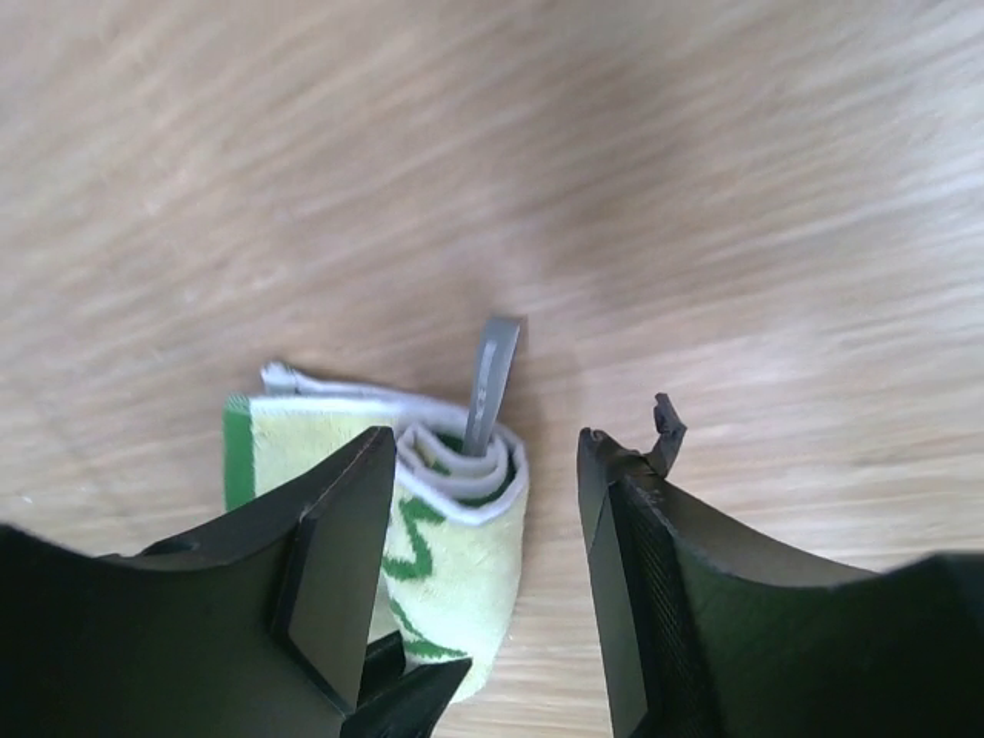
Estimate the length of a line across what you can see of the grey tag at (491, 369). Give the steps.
Physical size ≈ 4.8 cm
Edge pixels: (470, 456), (504, 319)
Apparent size = √((504 - 470)² + (456 - 319)²) = 141 px
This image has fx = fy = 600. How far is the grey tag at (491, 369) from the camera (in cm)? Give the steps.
Distance from the camera = focal length × physical size / apparent size = 600 × 4.8 / 141 = 20.4 cm
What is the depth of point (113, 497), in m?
0.336
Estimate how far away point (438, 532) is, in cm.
19.8
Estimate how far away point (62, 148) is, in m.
0.225
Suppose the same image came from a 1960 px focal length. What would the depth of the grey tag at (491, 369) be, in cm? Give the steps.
Distance from the camera = focal length × physical size / apparent size = 1960 × 4.8 / 141 = 66.7 cm
